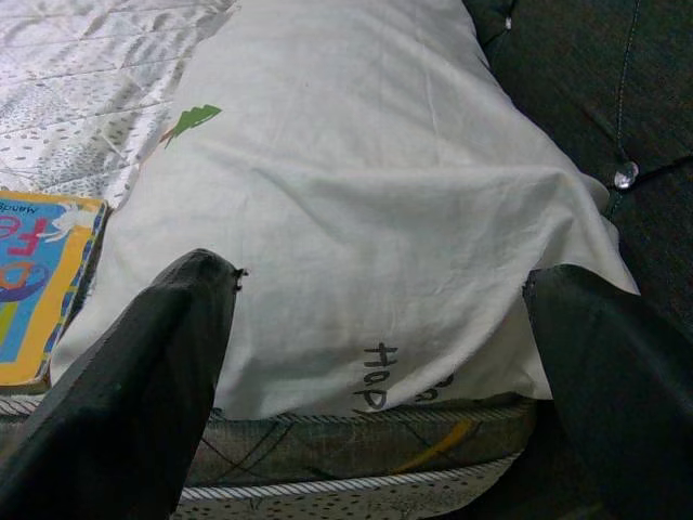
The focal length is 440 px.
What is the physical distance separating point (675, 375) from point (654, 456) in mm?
12

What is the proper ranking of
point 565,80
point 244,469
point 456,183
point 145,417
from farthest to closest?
point 565,80, point 244,469, point 456,183, point 145,417

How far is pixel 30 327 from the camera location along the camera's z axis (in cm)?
32.6

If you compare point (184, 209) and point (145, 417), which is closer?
point (145, 417)

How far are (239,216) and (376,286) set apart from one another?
8.6 centimetres

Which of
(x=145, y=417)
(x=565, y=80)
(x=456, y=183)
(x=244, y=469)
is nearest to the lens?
(x=145, y=417)

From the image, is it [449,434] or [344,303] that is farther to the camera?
[449,434]

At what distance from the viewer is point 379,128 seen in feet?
0.912

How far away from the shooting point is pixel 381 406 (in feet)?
0.915

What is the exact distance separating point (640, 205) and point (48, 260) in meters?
0.451

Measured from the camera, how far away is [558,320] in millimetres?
88

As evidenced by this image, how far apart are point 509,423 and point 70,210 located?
0.428 metres

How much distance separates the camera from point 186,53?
2.288ft

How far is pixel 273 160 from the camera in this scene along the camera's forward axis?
26.0 cm

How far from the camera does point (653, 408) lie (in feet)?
0.206

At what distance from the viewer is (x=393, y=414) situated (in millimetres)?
321

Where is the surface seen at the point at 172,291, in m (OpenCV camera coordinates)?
(-0.029, 0.006, 0.074)

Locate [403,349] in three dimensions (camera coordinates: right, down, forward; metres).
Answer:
(0.031, 0.054, 0.250)

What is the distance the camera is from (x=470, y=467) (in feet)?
1.214

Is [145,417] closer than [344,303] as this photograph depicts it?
Yes

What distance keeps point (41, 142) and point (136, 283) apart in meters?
0.331

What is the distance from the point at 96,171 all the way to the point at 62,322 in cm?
19.7

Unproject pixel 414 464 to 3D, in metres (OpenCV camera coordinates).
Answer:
(0.053, 0.167, 0.351)
